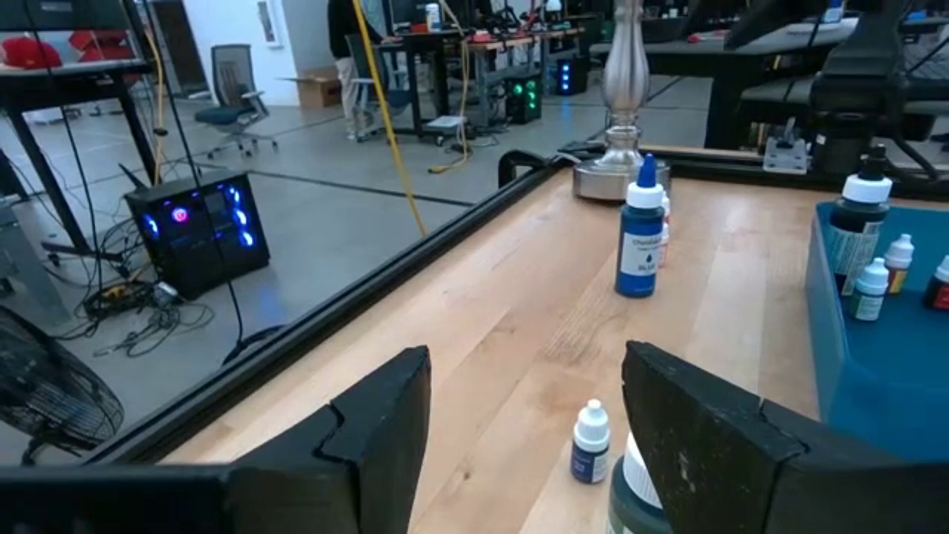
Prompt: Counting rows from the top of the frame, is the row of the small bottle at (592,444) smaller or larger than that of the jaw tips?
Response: The row number is larger for the small bottle at (592,444).

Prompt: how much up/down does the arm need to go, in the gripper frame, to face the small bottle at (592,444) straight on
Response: About 0.105 metres down.

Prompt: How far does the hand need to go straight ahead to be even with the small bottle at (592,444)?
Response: 0.096 metres ahead.

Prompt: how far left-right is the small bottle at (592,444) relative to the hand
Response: Roughly 0.046 metres right.

